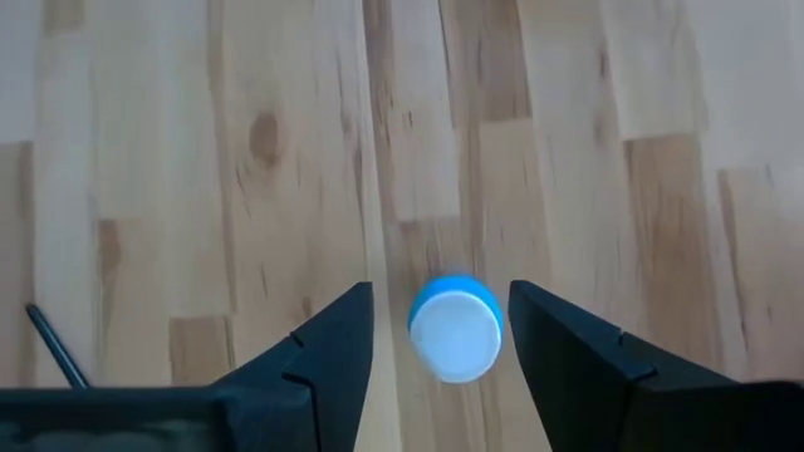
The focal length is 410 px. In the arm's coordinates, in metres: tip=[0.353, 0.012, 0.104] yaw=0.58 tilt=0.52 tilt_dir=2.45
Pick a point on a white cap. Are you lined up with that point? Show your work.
White cap: pixel (455, 329)
Going straight down, the gripper lands at: (451, 293)
Gap right in the image ≈ 0.001 m
Gap up in the image ≈ -0.010 m
Image right, in the arm's axes = (cos(yaw), sin(yaw)) = (cos(0.58), sin(0.58)) = (0.836, 0.548)
Image up, in the arm's axes = (-sin(yaw), cos(yaw)) = (-0.548, 0.836)
Move = gap right × image right + gap up × image up = 0.001 × (0.836, 0.548) + (-0.010) × (-0.548, 0.836) = (0.006, -0.008) m
New position = tip + move = (0.353, 0.012) + (0.006, -0.008) = (0.359, 0.004) m
Length of the move = √(0.006² + (-0.008)²) = 0.010 m
Lined up (within 0.02 m)? 0.010 < 0.02, so yes
